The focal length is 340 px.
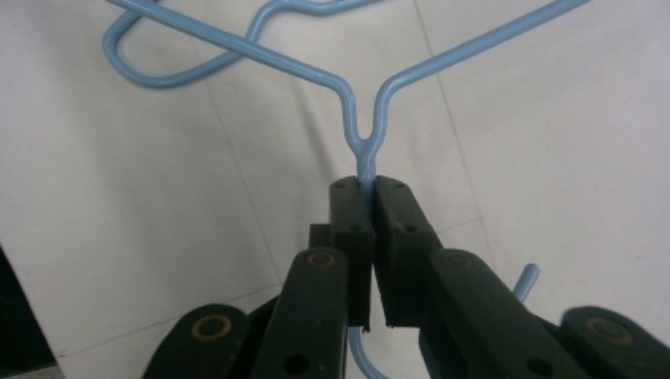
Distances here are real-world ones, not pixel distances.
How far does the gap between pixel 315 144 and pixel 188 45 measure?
0.065 metres

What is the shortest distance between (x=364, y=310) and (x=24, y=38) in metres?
0.169

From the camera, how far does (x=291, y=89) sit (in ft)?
0.464

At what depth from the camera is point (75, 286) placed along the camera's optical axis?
0.150m

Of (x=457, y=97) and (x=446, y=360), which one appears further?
(x=457, y=97)

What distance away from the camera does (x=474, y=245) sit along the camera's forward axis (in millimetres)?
151

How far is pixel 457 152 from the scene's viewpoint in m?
0.146

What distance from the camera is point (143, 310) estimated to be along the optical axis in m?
0.152

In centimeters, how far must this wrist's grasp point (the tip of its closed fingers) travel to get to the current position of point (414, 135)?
5.0

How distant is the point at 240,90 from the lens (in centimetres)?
14.1

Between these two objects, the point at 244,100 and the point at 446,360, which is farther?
the point at 244,100

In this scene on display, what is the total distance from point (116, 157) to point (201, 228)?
1.82 inches

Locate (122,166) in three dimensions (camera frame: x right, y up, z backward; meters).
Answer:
(-0.089, 0.009, -0.144)

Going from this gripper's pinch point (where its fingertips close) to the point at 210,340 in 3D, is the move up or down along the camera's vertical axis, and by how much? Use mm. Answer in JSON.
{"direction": "down", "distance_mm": 17}

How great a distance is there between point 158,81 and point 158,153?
3.0cm

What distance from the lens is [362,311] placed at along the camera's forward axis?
7.6 cm

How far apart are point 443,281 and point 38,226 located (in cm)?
16.9

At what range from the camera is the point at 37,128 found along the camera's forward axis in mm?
142

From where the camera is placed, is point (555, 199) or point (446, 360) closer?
point (446, 360)

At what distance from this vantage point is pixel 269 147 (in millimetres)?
144

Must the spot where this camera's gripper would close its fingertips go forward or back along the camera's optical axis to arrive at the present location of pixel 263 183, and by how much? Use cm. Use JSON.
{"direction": "forward", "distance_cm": 3.4}

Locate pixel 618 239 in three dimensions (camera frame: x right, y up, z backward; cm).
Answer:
(12.7, -2.2, -15.2)

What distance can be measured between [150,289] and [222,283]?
1.24 inches

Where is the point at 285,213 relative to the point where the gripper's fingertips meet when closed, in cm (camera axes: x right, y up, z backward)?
(-3.0, -0.4, -3.6)

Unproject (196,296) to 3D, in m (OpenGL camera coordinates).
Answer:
(-0.061, -0.047, -0.152)
